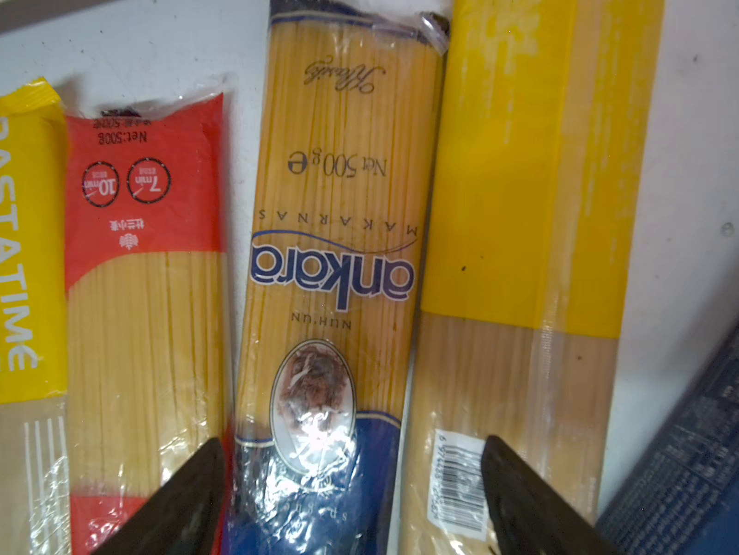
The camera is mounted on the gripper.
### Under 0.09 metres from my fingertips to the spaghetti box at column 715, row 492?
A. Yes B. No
B

